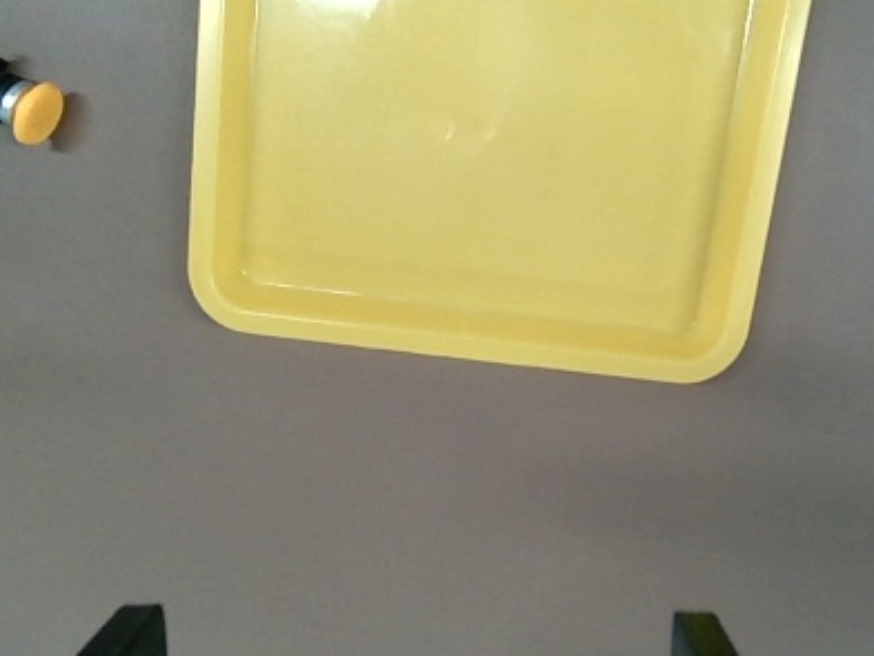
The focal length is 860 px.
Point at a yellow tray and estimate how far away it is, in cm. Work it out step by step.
Position in the image: (494, 103)
Edge pixels: (197, 85), (778, 156)
Apparent size = √((778 - 197)² + (156 - 85)²) = 585 px
Physical size ≈ 33.4 cm
Distance = focal length · physical size / apparent size = 860 · 33.4 / 585 = 49.1 cm
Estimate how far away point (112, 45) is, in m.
0.507
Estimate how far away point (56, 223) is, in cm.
53.0
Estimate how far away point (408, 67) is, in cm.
50.5
